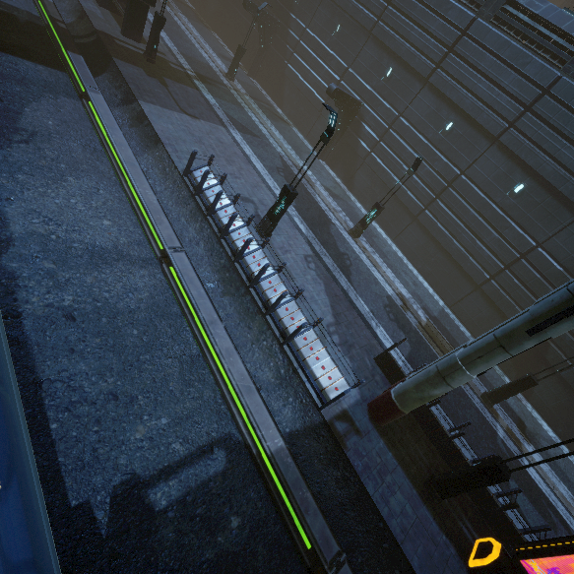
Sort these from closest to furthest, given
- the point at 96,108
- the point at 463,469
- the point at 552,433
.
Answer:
the point at 463,469 → the point at 96,108 → the point at 552,433

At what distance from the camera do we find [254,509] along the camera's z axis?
7.89 metres

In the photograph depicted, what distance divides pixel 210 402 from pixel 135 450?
2.19 m

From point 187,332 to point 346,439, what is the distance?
588 cm

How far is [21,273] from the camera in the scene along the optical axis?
335 inches

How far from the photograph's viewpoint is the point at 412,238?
2171cm

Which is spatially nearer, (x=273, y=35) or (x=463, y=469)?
(x=463, y=469)

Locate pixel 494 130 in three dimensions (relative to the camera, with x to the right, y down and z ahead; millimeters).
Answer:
(11793, -8860, 17634)

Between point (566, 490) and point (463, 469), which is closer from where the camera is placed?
point (463, 469)

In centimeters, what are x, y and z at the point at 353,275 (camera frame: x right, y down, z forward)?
(348, -60, 1620)

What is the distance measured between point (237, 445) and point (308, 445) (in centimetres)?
215

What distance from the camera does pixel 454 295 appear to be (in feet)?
66.3

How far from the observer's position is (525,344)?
736 centimetres

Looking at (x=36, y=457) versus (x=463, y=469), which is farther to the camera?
(x=463, y=469)

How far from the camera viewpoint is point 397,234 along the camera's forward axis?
2240cm

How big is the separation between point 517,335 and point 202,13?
43.9m

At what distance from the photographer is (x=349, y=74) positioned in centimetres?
2341

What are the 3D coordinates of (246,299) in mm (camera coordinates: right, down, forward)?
(-1414, 459, 11219)

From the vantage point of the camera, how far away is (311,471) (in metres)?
9.06

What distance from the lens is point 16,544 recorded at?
106 inches

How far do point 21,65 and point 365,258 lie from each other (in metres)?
18.6

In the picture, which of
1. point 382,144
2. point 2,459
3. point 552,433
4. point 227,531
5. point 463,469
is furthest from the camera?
point 382,144

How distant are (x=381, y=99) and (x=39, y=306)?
23.2 meters
